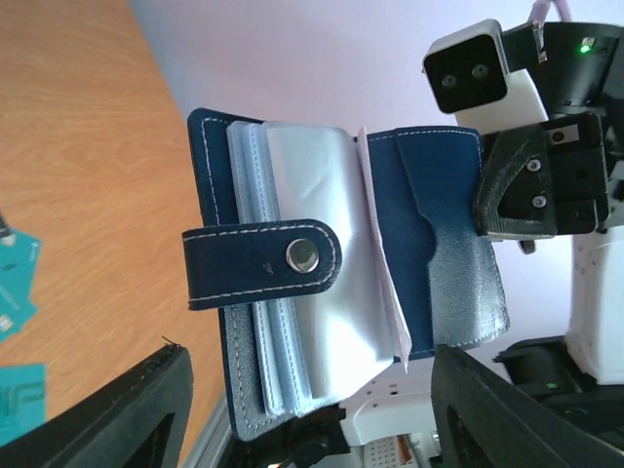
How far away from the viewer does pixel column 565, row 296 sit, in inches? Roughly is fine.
28

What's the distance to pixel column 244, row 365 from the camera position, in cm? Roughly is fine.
13

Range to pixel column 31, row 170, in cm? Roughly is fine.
36

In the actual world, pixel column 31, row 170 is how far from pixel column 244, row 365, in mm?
344

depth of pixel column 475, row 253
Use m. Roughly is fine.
0.17

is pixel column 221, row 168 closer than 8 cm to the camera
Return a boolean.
False

